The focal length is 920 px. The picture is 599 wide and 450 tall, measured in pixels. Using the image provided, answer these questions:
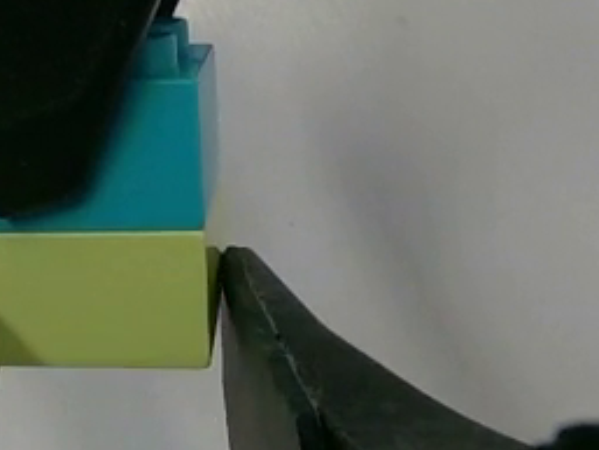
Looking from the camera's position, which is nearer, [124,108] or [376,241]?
[124,108]

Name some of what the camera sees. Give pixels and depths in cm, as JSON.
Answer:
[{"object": "teal brick", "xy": [166, 138], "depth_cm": 11.3}]

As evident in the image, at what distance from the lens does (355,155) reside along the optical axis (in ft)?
1.24

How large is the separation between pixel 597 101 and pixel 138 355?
0.31 metres

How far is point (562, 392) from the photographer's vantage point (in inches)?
14.97

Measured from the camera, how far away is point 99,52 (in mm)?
97

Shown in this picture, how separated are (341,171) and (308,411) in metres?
0.29

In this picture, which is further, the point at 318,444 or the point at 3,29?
the point at 3,29

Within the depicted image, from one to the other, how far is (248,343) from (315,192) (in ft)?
0.88

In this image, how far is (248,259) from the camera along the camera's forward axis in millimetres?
135

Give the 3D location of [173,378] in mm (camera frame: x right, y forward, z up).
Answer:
(-50, 362, -60)

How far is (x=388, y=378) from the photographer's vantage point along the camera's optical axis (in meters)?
0.10

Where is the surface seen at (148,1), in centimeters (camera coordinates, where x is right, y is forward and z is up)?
(-1.6, 9.7, 2.4)

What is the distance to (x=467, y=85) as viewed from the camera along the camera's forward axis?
15.14 inches

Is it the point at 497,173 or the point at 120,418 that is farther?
the point at 497,173

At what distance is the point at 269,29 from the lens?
376 millimetres

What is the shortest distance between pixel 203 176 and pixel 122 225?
0.49 inches

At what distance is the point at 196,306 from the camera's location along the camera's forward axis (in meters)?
0.12
